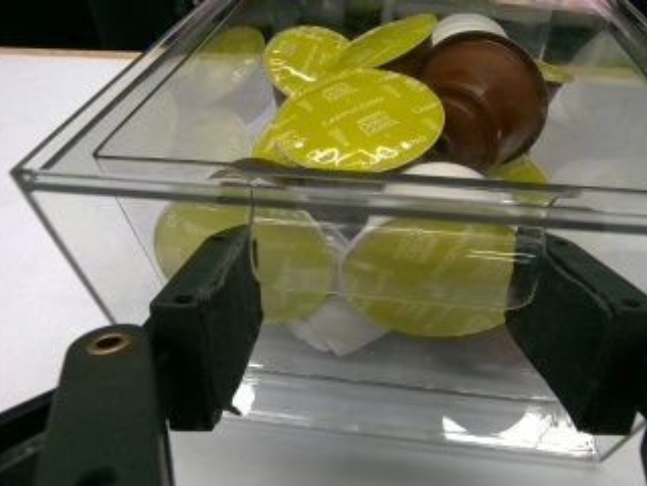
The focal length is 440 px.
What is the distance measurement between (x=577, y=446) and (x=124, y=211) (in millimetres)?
163

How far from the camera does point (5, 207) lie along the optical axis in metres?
0.266

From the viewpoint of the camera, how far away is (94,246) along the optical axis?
10.6cm

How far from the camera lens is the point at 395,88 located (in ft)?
0.442

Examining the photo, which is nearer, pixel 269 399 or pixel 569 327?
pixel 569 327

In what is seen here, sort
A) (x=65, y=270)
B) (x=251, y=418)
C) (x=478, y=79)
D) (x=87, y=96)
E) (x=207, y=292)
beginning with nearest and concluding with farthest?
(x=207, y=292) → (x=478, y=79) → (x=251, y=418) → (x=65, y=270) → (x=87, y=96)

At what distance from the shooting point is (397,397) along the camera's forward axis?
0.168m

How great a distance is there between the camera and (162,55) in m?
0.130

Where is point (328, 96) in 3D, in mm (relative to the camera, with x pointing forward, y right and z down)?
(137, 2, -46)

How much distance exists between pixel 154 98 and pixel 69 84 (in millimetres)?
323

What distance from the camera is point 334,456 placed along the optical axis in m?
0.156

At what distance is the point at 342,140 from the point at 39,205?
72 mm

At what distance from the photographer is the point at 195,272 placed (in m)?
0.076

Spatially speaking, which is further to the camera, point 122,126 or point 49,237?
point 49,237

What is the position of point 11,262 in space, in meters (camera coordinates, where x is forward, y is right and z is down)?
(0.234, -0.160, 0.010)

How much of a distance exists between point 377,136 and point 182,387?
3.09 inches

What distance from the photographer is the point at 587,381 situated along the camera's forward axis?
0.069 metres

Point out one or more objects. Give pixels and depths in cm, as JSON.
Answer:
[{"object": "brown capsule", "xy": [482, 96], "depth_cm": 14.3}]
